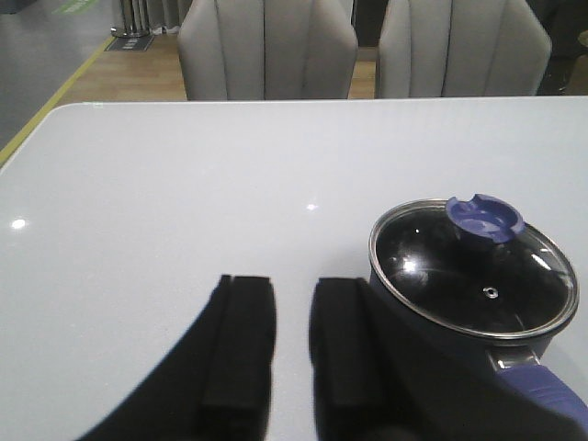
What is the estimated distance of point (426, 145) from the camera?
0.769 meters

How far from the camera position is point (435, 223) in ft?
1.400

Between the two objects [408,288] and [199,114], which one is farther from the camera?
[199,114]

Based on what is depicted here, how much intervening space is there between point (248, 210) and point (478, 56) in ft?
3.346

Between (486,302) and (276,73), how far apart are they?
1060 millimetres

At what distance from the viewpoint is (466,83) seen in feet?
4.407

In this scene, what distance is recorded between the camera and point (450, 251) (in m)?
0.388

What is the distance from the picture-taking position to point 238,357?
91 millimetres

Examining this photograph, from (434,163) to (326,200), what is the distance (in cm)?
21.0

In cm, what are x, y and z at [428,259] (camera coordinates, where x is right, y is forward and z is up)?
(11.5, 38.9, -5.0)

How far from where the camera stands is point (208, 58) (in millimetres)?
1185

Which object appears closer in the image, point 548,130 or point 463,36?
point 548,130

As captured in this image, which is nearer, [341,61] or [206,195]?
[206,195]

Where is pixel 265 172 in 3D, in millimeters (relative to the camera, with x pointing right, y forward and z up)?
(-44, 681, 44)

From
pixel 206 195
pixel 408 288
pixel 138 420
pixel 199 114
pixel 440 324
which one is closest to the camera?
pixel 138 420

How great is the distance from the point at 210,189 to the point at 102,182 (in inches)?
6.01

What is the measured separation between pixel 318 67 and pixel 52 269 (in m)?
0.933

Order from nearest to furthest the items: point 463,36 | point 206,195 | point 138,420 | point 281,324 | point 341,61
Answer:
1. point 138,420
2. point 281,324
3. point 206,195
4. point 341,61
5. point 463,36

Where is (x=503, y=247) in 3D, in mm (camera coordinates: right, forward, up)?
(183, 398, -40)

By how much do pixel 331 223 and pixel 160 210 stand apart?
0.734 ft

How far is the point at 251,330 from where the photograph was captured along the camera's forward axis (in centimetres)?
9.8

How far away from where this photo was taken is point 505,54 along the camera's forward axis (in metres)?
1.287

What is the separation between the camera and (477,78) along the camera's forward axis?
52.49 inches
